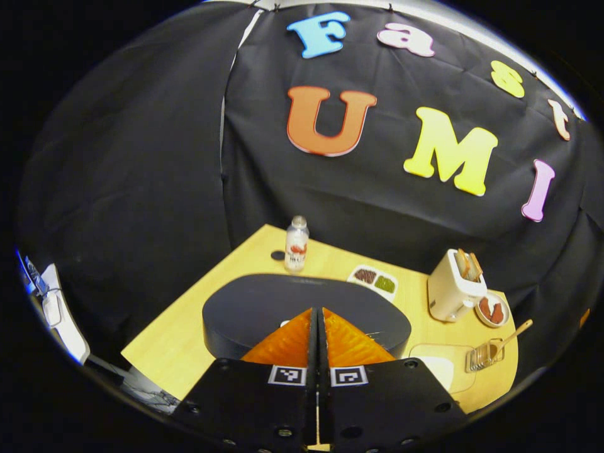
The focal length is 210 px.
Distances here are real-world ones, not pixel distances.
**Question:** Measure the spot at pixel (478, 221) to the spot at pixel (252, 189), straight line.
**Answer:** 90.4 centimeters

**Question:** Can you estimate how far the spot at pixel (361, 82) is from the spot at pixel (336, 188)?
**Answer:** 45.4 centimeters

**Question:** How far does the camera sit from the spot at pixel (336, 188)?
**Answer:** 68.0 centimeters

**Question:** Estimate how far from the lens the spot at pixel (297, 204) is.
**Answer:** 74.6 centimeters

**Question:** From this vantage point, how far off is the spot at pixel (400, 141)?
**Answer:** 54.6 centimeters

